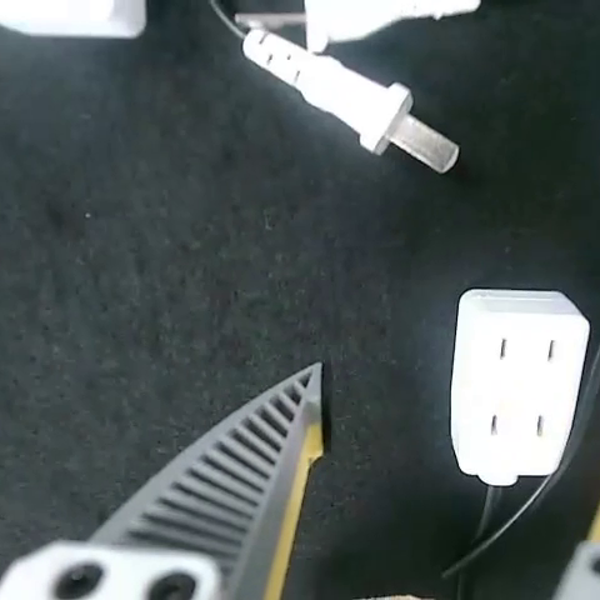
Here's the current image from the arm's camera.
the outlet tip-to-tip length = 2in
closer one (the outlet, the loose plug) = The loose plug
